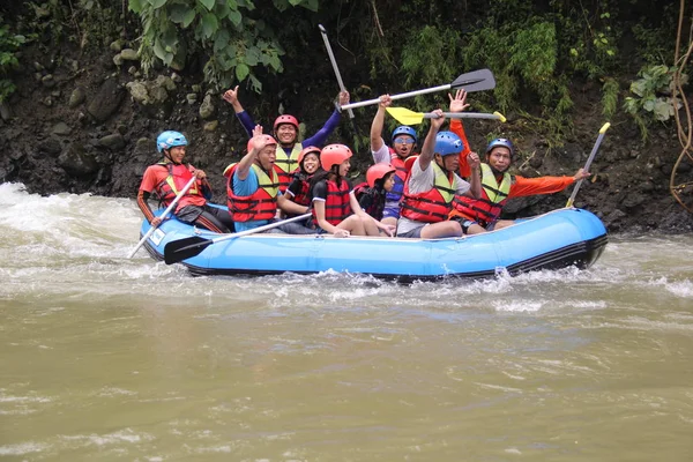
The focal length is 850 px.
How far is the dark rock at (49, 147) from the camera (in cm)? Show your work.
Endpoints: (41, 141), (61, 151)
Real span ~ 29.7 cm
Apparent span = sqrt((61 - 41)**2 + (151 - 141)**2) = 22 px
Distance = focal length * real span / apparent span = 850 * 29.7 / 22 = 1147.5 cm
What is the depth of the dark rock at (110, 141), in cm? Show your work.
Endpoints: (97, 145), (123, 138)
Real span ~ 35.7 cm
Apparent span = sqrt((123 - 97)**2 + (145 - 138)**2) = 27 px
Distance = focal length * real span / apparent span = 850 * 35.7 / 27 = 1123.9 cm
